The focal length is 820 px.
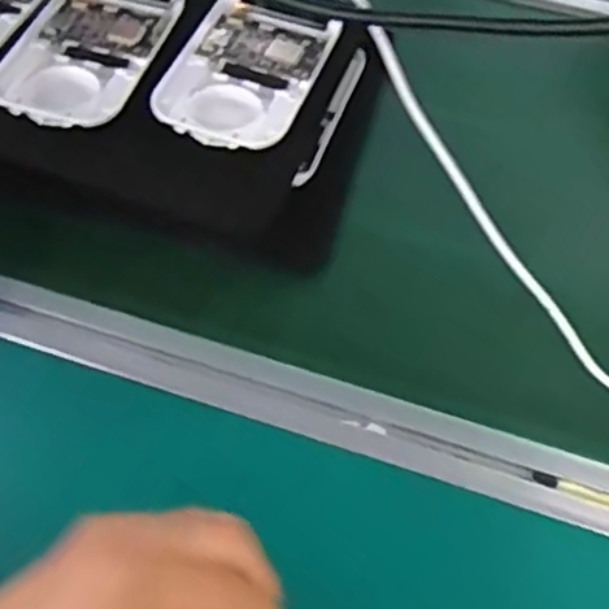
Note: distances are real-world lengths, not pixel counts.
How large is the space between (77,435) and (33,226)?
0.14 metres

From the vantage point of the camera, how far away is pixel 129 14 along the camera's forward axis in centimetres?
58.6

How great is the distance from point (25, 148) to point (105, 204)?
0.217ft

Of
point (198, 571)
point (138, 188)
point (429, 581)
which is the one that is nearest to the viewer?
point (198, 571)

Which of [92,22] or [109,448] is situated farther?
[92,22]

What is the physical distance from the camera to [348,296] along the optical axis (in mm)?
549

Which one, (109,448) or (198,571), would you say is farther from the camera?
(109,448)

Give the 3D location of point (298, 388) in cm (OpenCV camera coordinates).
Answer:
(-0.5, 5.0, 50.9)

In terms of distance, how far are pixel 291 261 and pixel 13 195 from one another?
7.48 inches

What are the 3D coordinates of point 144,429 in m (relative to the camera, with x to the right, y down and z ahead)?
(-0.099, 0.076, 0.509)

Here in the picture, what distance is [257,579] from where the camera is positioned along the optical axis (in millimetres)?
312

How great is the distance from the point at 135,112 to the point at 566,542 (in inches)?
14.44

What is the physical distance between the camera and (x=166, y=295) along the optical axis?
541 millimetres

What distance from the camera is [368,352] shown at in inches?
21.80

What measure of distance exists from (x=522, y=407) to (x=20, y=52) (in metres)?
0.42

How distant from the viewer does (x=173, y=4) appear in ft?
1.94

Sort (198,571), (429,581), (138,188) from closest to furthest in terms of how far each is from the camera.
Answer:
(198,571) → (429,581) → (138,188)

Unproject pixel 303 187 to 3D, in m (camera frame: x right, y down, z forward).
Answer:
(-0.002, -0.078, 0.543)

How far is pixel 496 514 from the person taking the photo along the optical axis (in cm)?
48.2

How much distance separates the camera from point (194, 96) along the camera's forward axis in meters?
0.55

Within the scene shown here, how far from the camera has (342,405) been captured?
0.51m

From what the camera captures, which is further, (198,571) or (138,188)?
(138,188)

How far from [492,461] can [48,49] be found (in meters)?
0.40
